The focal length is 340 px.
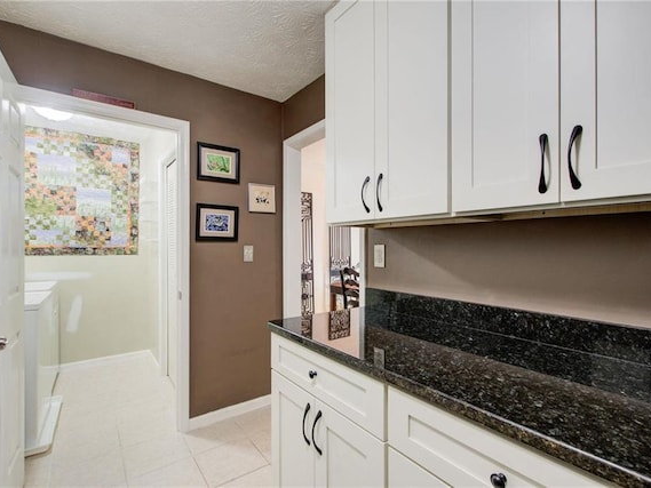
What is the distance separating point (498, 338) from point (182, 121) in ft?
7.17

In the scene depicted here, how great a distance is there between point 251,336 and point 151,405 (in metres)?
0.96

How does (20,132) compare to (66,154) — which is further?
(66,154)

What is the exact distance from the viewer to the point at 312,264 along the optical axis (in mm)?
5192

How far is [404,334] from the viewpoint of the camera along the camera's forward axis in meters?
1.30

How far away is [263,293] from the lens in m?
2.59

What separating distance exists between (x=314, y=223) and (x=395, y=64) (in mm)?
4036

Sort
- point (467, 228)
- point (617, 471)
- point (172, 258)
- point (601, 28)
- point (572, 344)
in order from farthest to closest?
point (172, 258) → point (467, 228) → point (572, 344) → point (601, 28) → point (617, 471)

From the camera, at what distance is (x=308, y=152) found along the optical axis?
179 inches

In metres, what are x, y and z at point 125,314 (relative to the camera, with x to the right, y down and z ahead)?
(-2.14, 0.76, 3.60)

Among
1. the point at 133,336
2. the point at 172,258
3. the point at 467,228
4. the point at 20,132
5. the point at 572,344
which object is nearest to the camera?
the point at 572,344

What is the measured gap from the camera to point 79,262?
11.0 ft

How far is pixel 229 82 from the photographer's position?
2359mm

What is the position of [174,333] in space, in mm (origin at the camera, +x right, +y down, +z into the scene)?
(-1255, 742, 2805)

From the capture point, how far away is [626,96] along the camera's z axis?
755 millimetres

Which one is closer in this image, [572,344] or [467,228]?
[572,344]

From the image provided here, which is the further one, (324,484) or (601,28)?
(324,484)

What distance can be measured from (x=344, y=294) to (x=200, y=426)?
1.96 meters

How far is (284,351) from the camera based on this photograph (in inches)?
54.4

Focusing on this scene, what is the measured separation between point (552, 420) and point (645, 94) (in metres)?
0.72

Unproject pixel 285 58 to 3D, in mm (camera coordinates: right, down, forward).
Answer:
(-244, -1130, 2055)

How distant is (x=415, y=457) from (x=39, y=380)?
235 cm

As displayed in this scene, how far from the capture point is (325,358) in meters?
1.15
